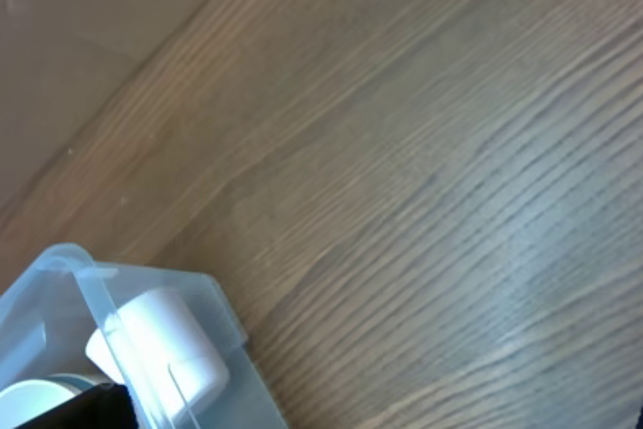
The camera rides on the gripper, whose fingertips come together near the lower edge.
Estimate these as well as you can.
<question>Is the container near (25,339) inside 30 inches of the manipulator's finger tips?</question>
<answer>Yes</answer>
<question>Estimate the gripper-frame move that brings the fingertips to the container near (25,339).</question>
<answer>Left: 10.2 inches / down: 6.6 inches / forward: 9.5 inches</answer>
